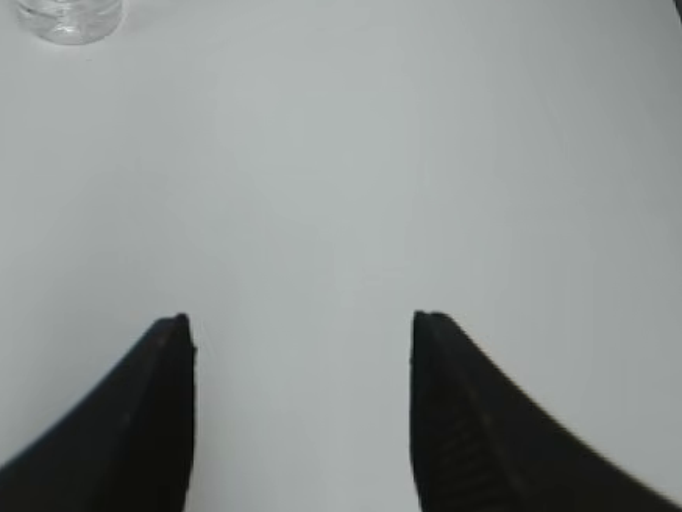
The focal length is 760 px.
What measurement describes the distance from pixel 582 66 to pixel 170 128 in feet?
0.901

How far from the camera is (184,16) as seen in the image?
470 mm

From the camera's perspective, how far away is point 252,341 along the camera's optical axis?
0.364 metres

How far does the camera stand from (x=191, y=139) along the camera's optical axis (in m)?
0.420

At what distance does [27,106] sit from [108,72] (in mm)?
50

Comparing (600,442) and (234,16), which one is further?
(234,16)

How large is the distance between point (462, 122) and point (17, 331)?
27.4 centimetres

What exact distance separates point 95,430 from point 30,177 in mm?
337

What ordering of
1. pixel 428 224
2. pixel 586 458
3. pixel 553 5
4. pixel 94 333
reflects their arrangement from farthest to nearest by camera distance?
pixel 553 5
pixel 428 224
pixel 94 333
pixel 586 458

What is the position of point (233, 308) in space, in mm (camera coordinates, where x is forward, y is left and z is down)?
(371, 52, 25)

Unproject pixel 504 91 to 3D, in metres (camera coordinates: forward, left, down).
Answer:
(0.483, -0.103, -0.104)

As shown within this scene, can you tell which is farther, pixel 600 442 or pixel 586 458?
pixel 600 442

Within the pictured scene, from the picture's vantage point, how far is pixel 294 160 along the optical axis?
0.425m

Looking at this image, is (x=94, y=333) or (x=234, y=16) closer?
(x=94, y=333)

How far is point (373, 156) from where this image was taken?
436mm

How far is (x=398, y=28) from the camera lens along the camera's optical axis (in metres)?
0.497

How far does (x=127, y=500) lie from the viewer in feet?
0.272

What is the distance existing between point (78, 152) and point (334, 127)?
14.4 centimetres

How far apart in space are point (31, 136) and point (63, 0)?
0.080 m

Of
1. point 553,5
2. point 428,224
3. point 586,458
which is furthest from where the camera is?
point 553,5

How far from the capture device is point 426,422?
4.31 inches

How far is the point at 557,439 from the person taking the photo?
0.281 ft

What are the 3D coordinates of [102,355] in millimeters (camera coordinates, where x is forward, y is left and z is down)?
(347, 108, 45)
